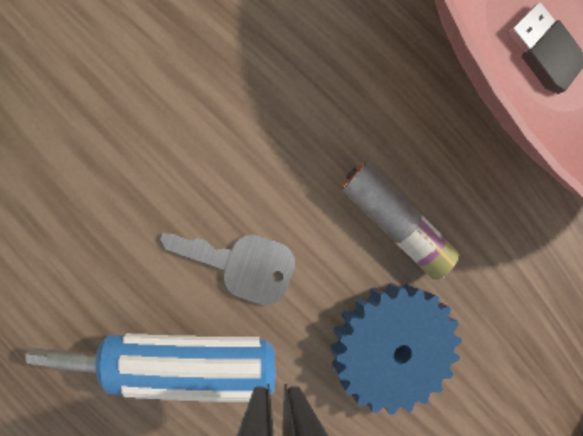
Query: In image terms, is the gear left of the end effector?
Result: Nope.
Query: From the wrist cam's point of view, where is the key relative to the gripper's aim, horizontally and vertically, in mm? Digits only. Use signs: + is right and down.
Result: -10, -33
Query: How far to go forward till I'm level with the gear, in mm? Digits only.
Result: 30
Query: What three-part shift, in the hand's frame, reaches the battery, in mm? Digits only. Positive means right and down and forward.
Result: +45, -50, +34
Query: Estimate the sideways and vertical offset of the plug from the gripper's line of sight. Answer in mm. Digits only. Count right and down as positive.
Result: +124, -125
